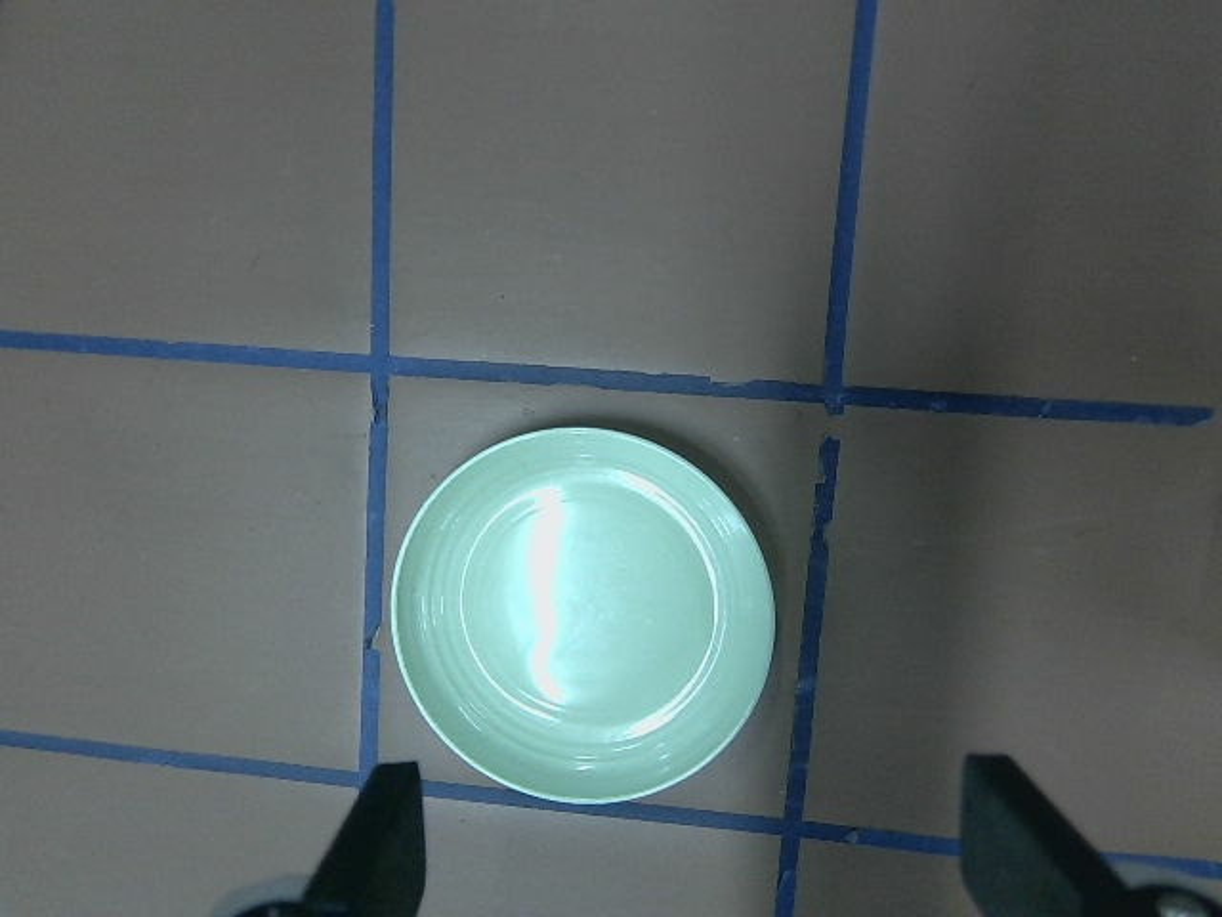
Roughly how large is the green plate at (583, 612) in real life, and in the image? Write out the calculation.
Actual size ≈ 20.6 cm
Opposite edges: (392, 616), (774, 616)
Size in pixels = 774 - 392 = 382 px
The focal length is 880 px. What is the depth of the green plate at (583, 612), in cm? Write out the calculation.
Depth = focal length × actual size / size in pixels = 880 × 20.6 / 382 = 47.5 cm
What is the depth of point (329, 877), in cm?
11.5
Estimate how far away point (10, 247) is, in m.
0.492
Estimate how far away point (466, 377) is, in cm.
47.8
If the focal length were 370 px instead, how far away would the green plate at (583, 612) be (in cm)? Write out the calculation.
Depth = focal length × actual size / size in pixels = 370 × 20.6 / 382 = 20.0 cm
